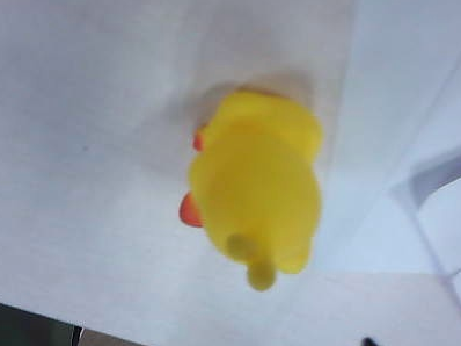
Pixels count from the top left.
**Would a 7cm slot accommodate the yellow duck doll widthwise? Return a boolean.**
true

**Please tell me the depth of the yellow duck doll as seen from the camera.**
Depth: 13.2cm.

